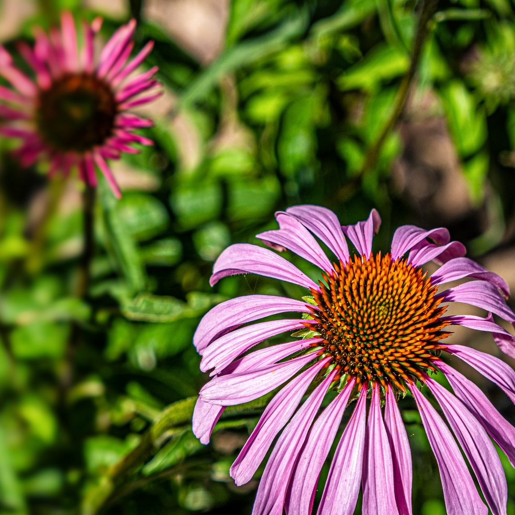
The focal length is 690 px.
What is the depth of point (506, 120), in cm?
26.5
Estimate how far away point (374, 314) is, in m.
0.193
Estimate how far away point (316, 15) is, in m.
0.227
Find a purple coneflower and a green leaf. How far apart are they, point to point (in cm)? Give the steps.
Purple coneflower: pixel (363, 364), depth ≈ 18.4 cm
Green leaf: pixel (245, 55), depth ≈ 22.2 cm
Difference across the image ≈ 10.2 cm
Depth difference = 22.2 - 18.4 = 3.8 cm
Straight-line distance = √(difference across the image² + depth difference²) = √(10.2² + 3.8²) = 10.9 cm
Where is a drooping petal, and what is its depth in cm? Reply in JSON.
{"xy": [379, 489], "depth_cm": 16.8}
